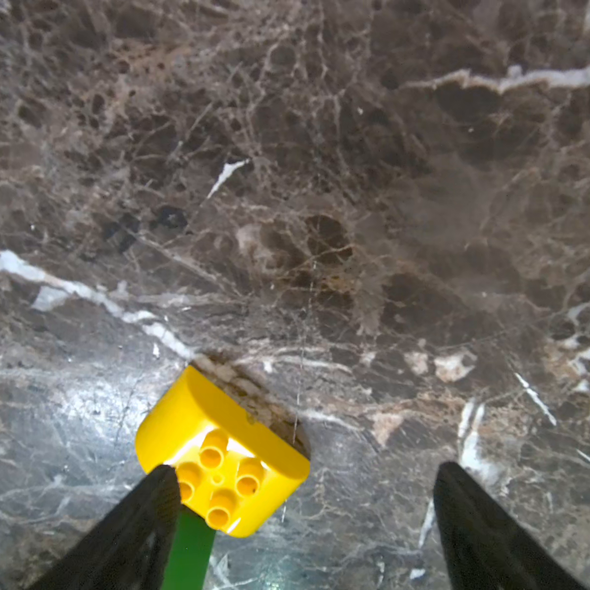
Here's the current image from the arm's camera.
> How far is the dome at x=223, y=455 beyond where the jaws currently end, along the gripper axis?
Approx. 1.6 centimeters.
> Left or right of the claw is the dome at x=223, y=455?
Left, I think.
